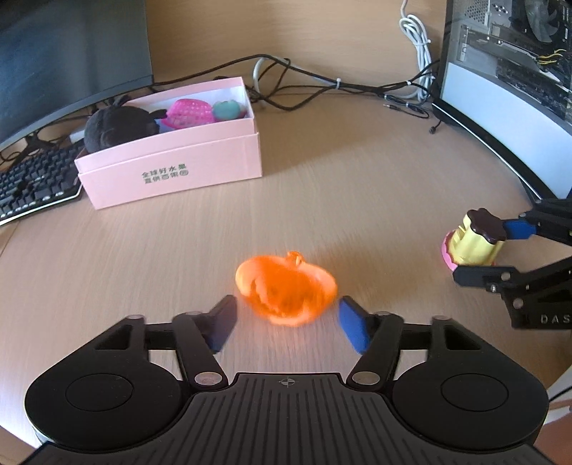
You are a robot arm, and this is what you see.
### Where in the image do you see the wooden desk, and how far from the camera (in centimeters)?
357,171, 28cm

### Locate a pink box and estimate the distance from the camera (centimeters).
171,161, 23cm

